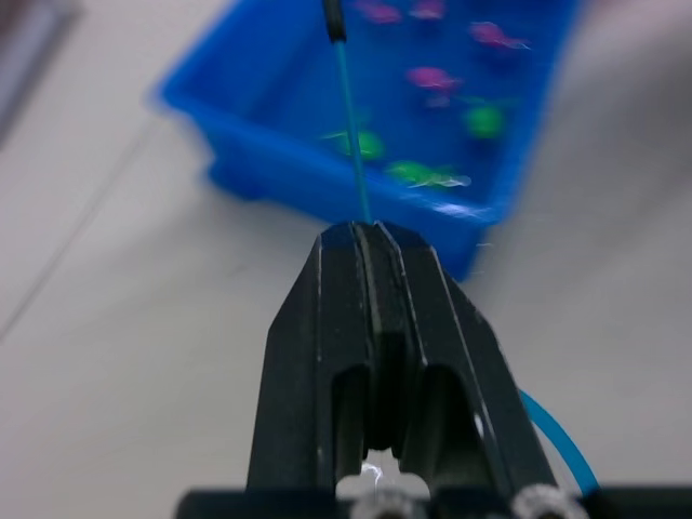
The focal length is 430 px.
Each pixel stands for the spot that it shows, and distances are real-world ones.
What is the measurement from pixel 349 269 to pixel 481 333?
2.3 centimetres

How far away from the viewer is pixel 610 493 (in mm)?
54

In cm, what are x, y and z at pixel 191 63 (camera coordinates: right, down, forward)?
(-9.1, -11.6, 25.2)

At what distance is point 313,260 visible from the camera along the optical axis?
0.239ft

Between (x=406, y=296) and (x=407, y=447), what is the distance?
0.025 metres

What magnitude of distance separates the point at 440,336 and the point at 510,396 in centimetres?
1.3

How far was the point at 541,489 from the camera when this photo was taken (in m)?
0.059

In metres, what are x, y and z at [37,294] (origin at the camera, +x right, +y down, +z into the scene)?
(-0.215, 0.026, 0.295)

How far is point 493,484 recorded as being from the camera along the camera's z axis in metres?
0.060

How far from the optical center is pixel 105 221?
0.314 metres

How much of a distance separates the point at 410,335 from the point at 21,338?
0.318 metres

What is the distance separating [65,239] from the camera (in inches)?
12.08

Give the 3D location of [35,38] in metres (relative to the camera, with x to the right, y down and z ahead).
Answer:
(-0.279, -0.198, 0.381)

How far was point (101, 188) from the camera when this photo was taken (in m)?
0.323

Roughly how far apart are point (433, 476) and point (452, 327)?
0.080ft

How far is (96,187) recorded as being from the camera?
324 millimetres

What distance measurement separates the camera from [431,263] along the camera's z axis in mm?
71

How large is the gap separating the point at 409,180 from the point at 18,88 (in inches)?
14.17
